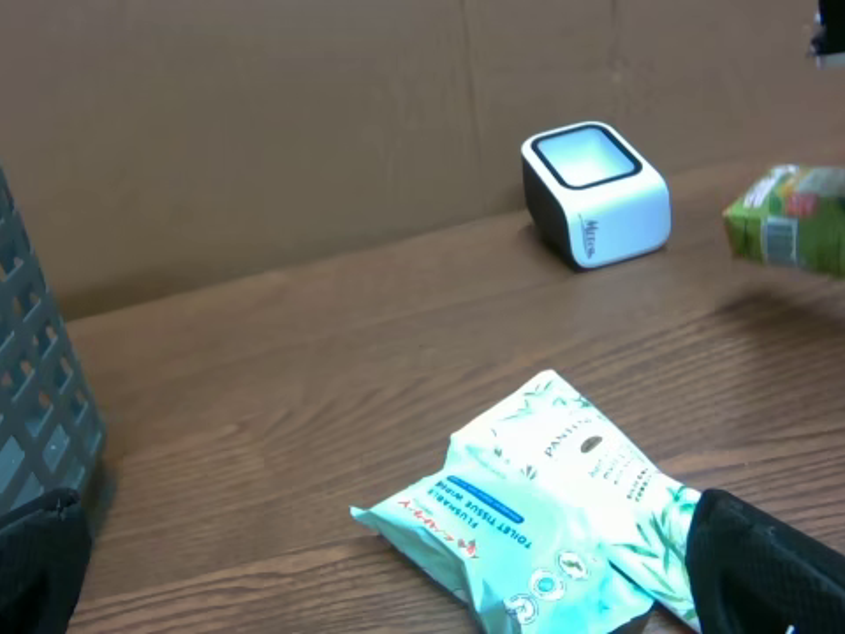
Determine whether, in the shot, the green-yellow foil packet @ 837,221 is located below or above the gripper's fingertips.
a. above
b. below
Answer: a
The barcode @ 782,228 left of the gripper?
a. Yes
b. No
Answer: b
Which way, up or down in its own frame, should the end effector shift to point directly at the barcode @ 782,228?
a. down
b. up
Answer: a
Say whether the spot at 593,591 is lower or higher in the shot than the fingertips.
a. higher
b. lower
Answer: b
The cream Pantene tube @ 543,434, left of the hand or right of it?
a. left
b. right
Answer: b
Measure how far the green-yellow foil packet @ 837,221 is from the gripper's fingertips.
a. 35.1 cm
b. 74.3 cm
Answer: a
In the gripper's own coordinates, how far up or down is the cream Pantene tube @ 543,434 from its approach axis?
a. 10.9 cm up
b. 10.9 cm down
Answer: b
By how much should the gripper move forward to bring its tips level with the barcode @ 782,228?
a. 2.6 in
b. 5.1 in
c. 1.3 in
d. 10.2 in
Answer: d
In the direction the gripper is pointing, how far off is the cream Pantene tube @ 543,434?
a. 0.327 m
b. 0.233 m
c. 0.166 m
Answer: c
